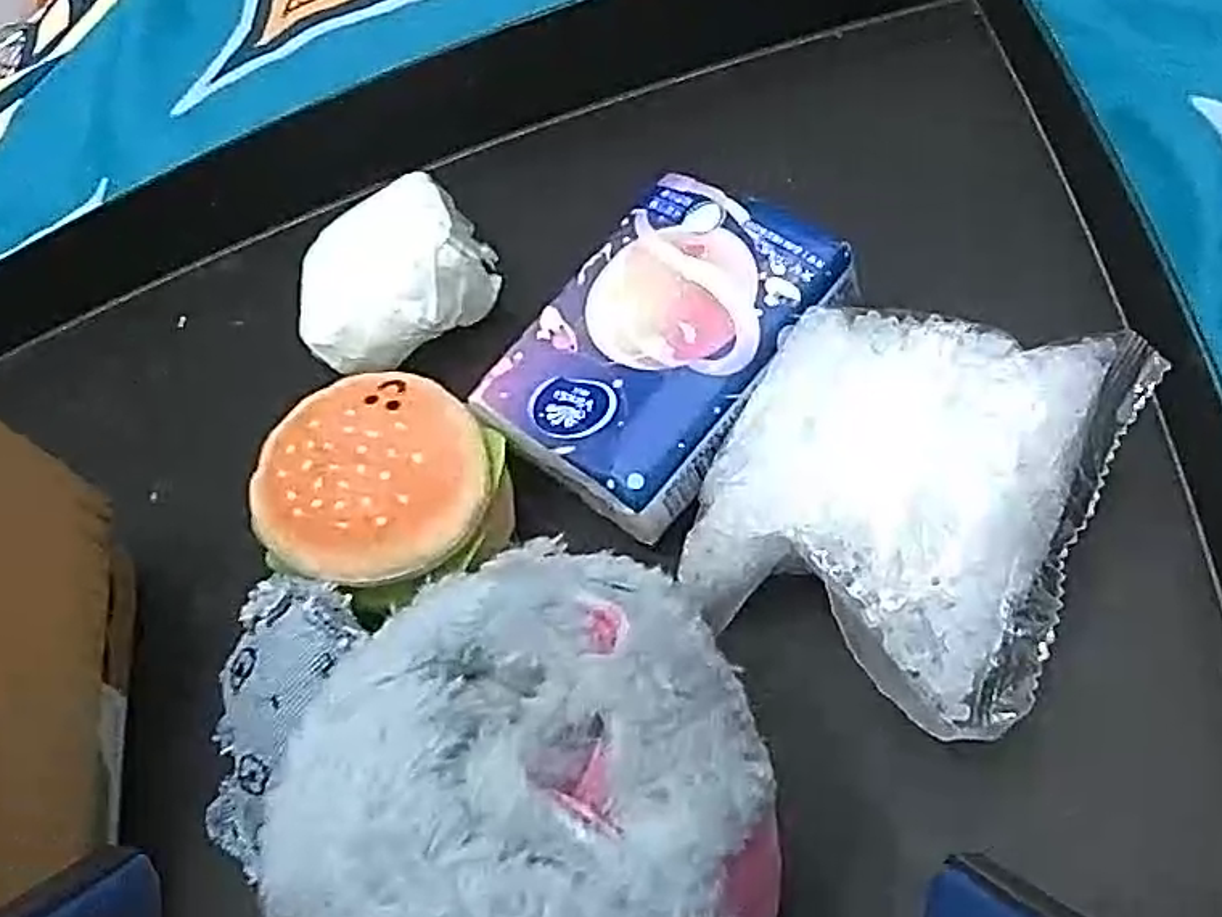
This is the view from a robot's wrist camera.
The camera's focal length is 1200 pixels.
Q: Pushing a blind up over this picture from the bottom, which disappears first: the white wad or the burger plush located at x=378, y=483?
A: The burger plush.
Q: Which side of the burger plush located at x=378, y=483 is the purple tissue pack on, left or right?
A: Right.
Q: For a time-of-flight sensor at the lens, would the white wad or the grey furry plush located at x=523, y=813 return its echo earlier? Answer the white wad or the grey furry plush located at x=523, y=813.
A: The grey furry plush.
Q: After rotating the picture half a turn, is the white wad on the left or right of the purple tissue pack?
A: Right.
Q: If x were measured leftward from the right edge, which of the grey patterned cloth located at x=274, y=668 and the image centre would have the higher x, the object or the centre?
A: The object.
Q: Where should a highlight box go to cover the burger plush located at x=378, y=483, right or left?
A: Left.
